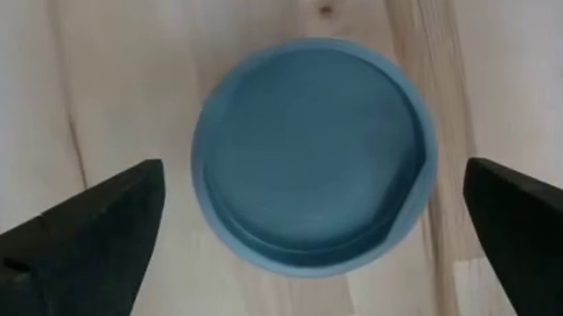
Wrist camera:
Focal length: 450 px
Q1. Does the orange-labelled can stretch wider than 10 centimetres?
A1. No.

